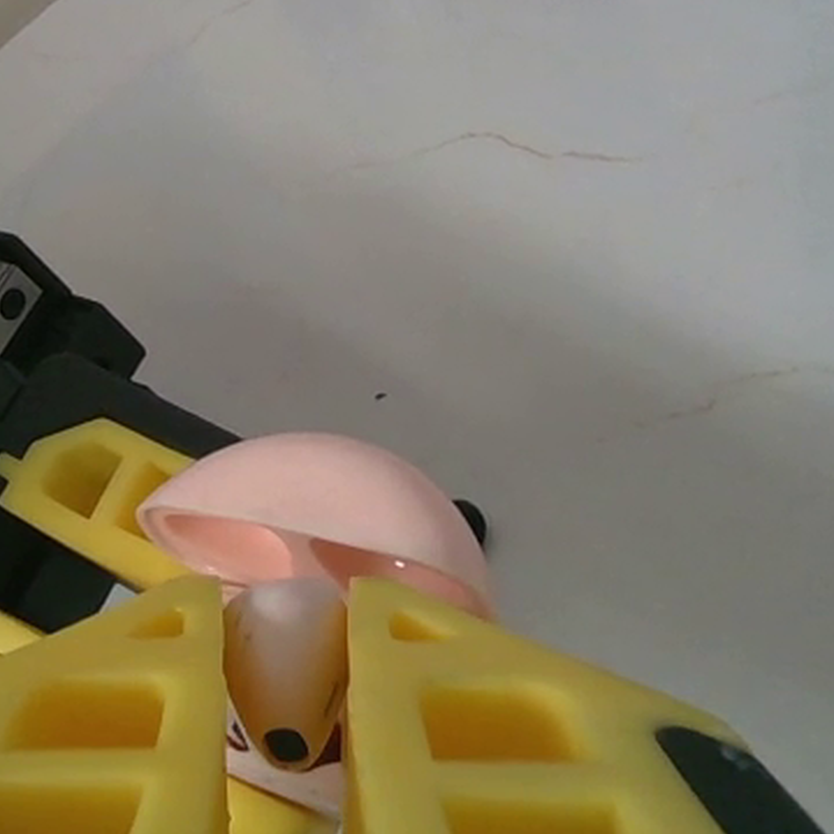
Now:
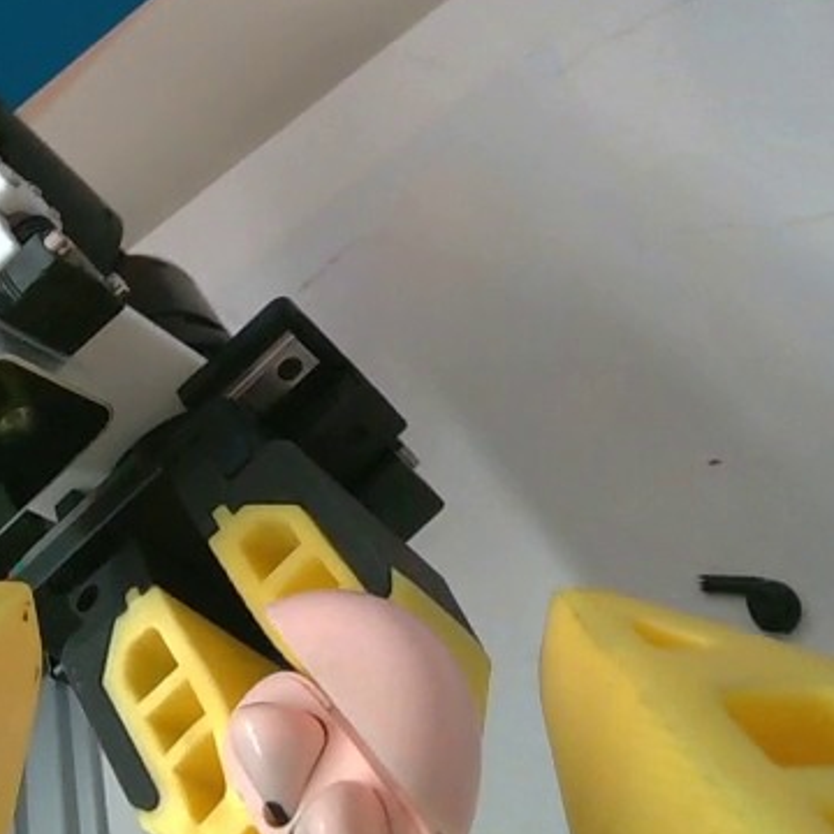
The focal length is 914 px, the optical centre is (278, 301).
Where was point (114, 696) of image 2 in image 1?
moved
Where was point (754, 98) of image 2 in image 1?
[366, 48]
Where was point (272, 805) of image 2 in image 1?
moved
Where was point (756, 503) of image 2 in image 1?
[426, 426]
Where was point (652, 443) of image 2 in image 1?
[317, 390]
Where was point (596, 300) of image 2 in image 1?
[243, 258]
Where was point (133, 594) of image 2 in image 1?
moved
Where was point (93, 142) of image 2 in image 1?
out of view
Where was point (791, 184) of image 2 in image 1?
[411, 119]
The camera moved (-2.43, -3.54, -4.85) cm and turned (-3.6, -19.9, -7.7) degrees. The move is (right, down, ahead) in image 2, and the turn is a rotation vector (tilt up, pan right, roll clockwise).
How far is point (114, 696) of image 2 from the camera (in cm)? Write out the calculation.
Same point in image 1: it moved, so can't triangulate
Depth by eye ≈ 16.9 cm
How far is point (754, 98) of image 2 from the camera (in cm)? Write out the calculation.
Same point in image 1: (366, 48)
Lens distortion: small
Without the rotation = (366, 48) rotated by (3.6, 19.9, 7.7) degrees = (761, -8)
Parallax in y = -8 - 98 = -106 px
Pixels from centre = -8 - 301 = -309 px
Depth = (focal length · move down - pixels from centre · move ahead) / parallax = (914 · (-3.54) - (-309) · (-4.85)) / (-106) = (-3235.56 - 1498.65) / (-106) = -4734.21 / (-106) = 44.7 cm
